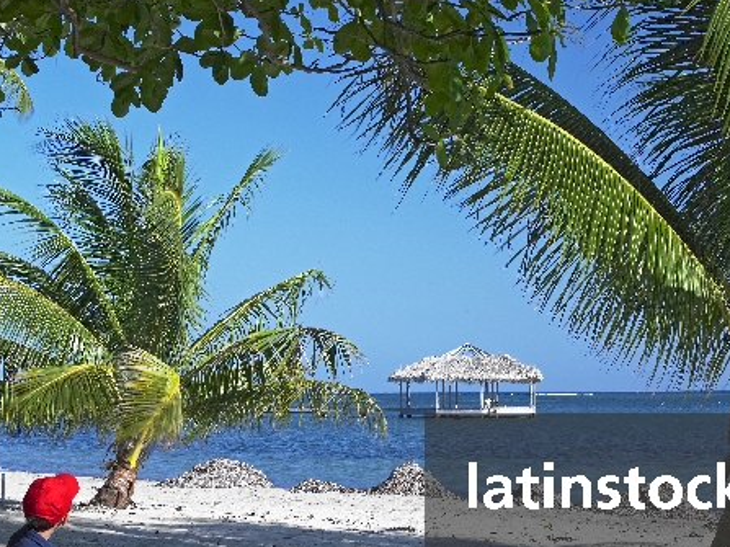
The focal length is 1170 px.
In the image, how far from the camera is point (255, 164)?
17.8 meters

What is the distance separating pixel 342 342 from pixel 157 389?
242 cm

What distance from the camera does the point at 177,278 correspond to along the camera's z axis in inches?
656

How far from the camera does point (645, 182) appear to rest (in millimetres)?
9120

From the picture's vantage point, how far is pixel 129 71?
23.1ft

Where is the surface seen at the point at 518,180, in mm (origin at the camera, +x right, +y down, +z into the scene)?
(1153, -696, 8833)

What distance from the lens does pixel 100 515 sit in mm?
15076

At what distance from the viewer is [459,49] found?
20.6ft

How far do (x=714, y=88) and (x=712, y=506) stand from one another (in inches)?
473

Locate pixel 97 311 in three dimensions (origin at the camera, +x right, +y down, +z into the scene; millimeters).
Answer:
(-3913, 552, 17082)

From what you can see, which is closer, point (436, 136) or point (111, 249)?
point (436, 136)

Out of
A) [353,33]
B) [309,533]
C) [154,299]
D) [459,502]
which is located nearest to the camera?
[353,33]

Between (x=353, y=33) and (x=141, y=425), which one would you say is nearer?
(x=353, y=33)

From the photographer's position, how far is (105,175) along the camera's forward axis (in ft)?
55.8

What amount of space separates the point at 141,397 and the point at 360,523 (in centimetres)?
330

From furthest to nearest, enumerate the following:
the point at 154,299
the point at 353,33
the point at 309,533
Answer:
the point at 154,299 → the point at 309,533 → the point at 353,33

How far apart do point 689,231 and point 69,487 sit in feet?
18.7

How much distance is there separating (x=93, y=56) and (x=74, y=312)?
397 inches

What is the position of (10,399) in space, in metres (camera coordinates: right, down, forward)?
(-4.57, 1.63, 15.05)

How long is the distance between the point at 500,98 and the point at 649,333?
7.46 ft

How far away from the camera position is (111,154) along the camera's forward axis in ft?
55.7

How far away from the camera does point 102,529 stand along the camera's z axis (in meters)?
13.1

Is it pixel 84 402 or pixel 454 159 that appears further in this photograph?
pixel 84 402
